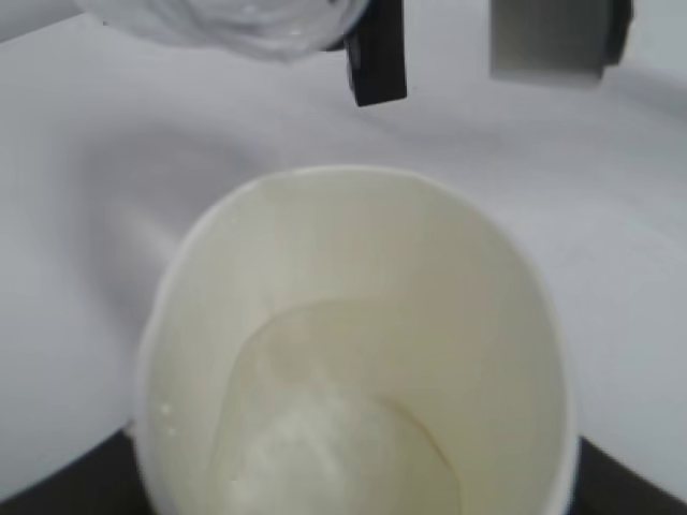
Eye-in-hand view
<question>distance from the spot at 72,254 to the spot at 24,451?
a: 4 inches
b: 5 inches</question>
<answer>a</answer>
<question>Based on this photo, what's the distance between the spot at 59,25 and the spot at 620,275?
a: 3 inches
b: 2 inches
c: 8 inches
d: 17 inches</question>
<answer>d</answer>
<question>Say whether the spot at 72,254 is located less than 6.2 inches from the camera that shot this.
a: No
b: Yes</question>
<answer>a</answer>
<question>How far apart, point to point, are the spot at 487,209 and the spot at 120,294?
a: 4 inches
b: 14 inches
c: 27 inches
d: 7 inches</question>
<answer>d</answer>
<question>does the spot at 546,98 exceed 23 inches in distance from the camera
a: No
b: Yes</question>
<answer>a</answer>
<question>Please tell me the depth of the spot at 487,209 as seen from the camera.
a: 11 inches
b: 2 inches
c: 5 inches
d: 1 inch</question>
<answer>a</answer>
